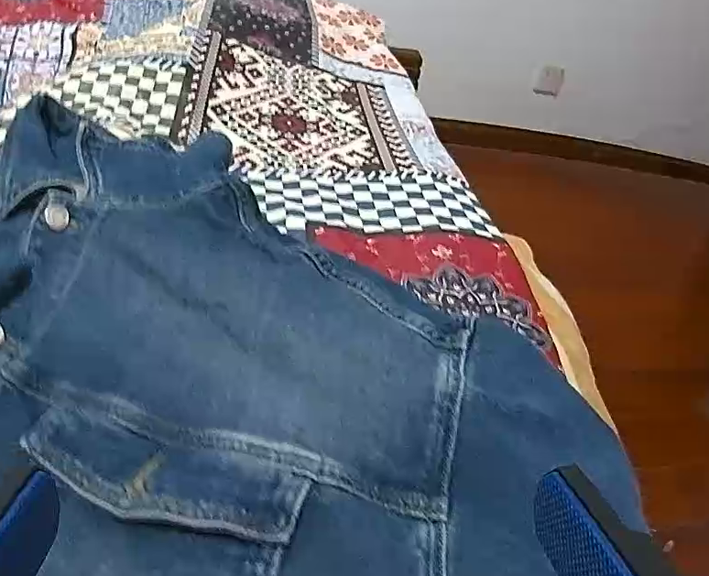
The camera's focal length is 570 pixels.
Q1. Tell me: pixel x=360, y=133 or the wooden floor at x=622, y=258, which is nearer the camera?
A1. Pixel x=360, y=133.

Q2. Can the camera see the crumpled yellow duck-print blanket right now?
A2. No.

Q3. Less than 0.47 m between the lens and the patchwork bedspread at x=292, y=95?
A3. No.

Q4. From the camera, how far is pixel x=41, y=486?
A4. 0.090 m.

